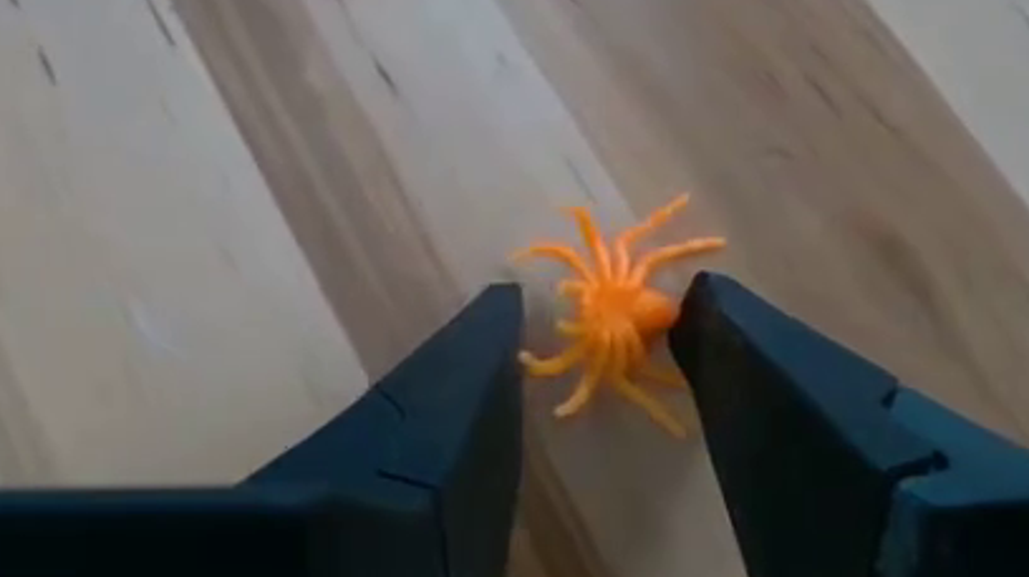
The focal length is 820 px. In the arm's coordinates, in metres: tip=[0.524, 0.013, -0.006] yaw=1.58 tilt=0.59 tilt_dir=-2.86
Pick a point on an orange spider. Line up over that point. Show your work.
Orange spider: at (606, 308)
Where the gripper would land: (623, 314)
Error right in the picture: about -0.002 m
Error up in the picture: about 0.000 m
Picture right, in the arm's axes = (cos(yaw), sin(yaw)) = (cos(1.58), sin(1.58)) = (-0.009, 1.000)
Picture up, in the arm's axes = (-sin(yaw), cos(yaw)) = (-1.000, -0.009)
Move = error right * picture right + error up * picture up = -0.002 * (-0.009, 1.000) + 0.000 * (-1.000, -0.009) = (0.000, -0.002) m
Target = tip + move = (0.524, 0.013) + (0.000, -0.002) = (0.524, 0.011) m
Distance to move = sqrt(0.000^2 + (-0.002)^2) = 0.002 m
Already lined up (within 0.02 m)? 0.002 < 0.02, so yes
